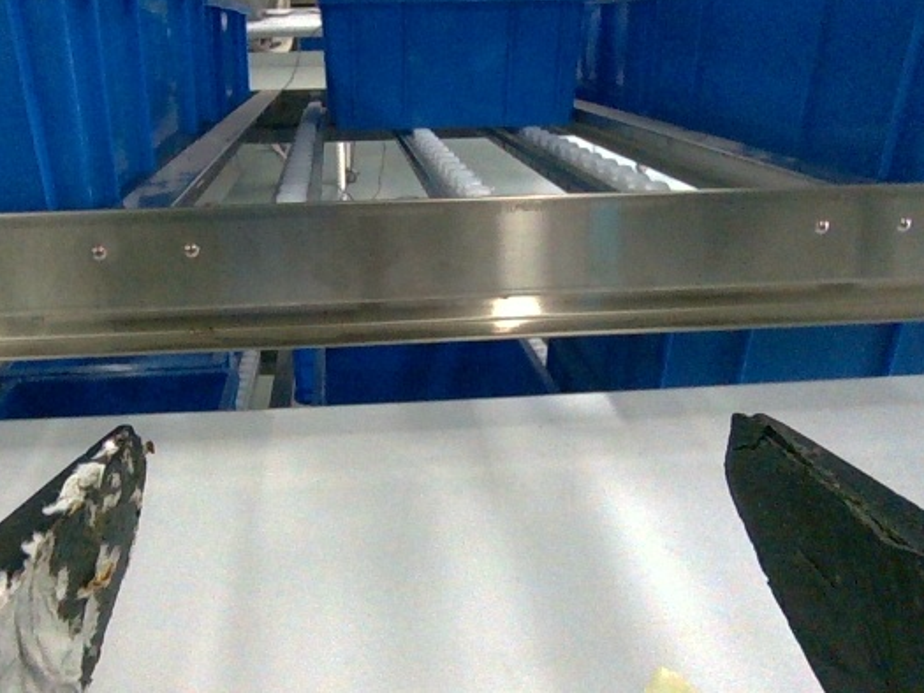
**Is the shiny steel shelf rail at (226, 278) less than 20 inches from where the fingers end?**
Yes.

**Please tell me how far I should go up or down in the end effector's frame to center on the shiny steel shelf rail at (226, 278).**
Down: 6.1 inches.

